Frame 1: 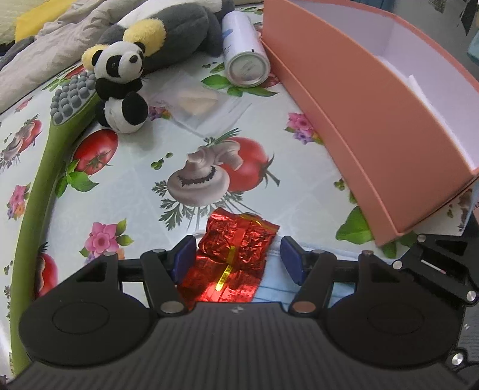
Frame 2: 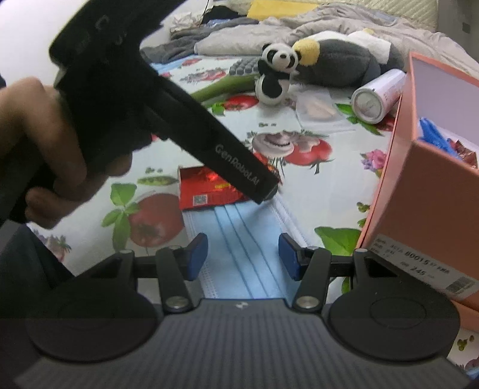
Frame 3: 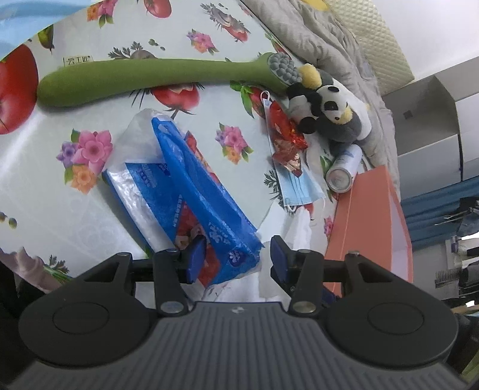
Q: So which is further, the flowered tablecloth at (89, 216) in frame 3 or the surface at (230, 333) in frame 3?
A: flowered tablecloth at (89, 216) in frame 3
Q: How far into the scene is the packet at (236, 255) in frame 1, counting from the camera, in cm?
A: 14.9
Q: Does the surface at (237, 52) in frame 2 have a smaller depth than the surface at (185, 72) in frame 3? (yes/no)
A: no
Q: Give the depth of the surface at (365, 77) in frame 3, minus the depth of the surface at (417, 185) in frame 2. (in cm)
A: 86.8
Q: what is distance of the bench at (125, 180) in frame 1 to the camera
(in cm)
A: 20.9
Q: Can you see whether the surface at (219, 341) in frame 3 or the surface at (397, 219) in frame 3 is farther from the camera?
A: surface at (397, 219) in frame 3
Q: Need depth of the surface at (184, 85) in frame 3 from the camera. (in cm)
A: 24.6
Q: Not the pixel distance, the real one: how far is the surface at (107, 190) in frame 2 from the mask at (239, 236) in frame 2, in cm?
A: 19.1
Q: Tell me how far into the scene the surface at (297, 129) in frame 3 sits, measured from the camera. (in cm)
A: 37.0
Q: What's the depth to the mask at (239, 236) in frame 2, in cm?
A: 18.6
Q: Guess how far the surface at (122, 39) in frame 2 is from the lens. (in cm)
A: 6.4
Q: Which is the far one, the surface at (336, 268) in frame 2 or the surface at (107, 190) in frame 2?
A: surface at (107, 190) in frame 2
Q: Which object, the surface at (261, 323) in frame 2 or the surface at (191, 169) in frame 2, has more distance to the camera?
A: surface at (191, 169) in frame 2
